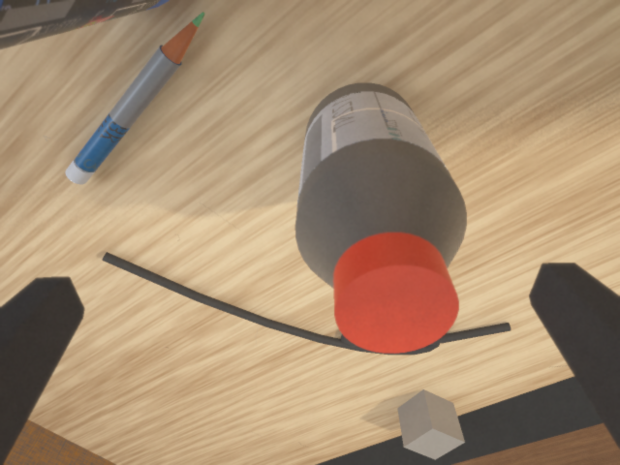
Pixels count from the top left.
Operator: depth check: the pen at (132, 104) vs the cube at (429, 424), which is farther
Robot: The cube.
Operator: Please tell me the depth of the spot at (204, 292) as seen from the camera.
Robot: 9.8 inches.
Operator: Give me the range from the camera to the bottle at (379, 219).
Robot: 4.0 inches.
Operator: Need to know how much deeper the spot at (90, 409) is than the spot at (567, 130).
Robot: 5.6 inches.
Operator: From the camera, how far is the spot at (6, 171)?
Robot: 8.1 inches.
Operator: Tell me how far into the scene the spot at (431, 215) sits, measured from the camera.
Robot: 4.2 inches.
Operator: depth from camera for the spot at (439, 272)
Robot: 3.5 inches.
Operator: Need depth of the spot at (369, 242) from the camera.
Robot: 3.9 inches.
